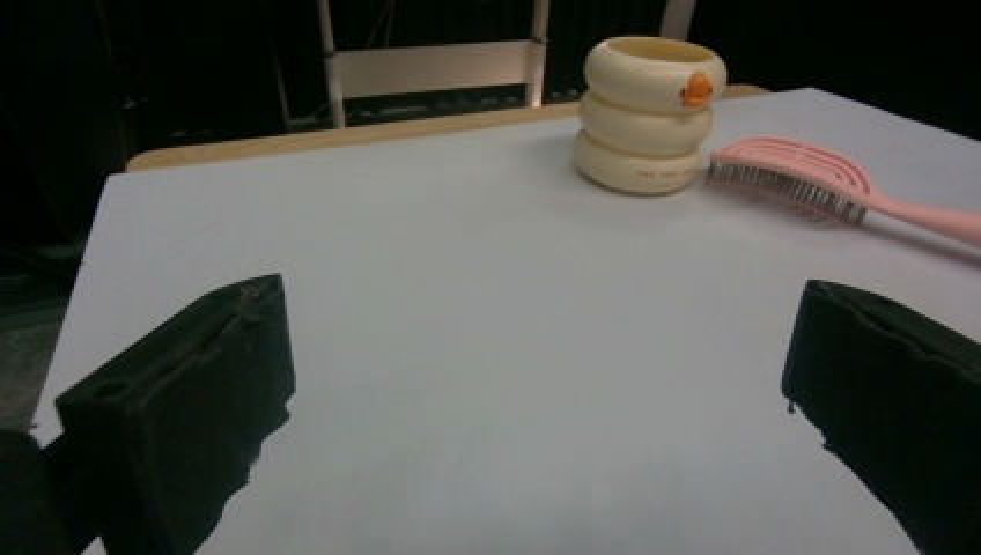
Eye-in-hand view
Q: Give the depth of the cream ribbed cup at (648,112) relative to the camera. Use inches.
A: 14.0 inches
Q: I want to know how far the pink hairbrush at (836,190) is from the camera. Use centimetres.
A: 35.8 centimetres
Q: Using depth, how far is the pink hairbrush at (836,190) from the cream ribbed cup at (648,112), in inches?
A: 5.8 inches
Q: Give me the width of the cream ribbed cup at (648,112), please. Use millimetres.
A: 99 millimetres
